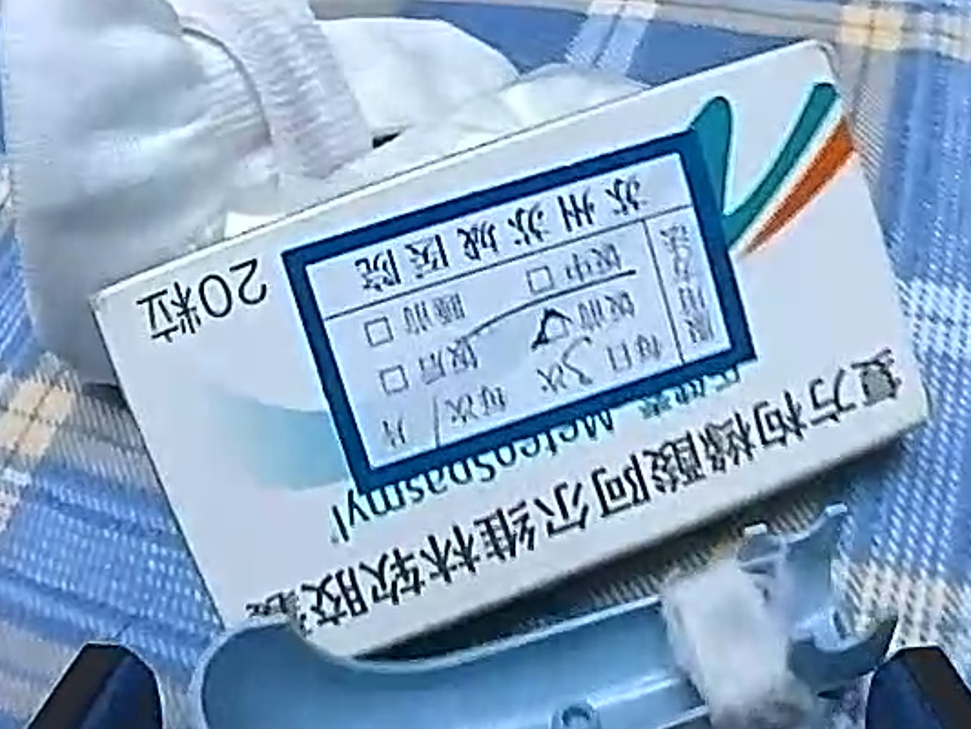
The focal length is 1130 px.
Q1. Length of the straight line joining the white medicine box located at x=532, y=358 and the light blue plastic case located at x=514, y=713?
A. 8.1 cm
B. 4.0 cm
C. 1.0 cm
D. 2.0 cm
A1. B

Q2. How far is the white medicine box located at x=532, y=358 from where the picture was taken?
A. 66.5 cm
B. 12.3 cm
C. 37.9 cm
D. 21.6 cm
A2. B

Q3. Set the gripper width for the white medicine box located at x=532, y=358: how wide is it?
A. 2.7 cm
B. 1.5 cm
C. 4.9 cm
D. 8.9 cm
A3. C

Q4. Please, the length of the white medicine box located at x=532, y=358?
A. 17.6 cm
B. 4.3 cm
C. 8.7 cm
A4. C

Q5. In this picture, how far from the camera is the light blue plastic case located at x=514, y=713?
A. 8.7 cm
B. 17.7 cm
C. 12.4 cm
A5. C

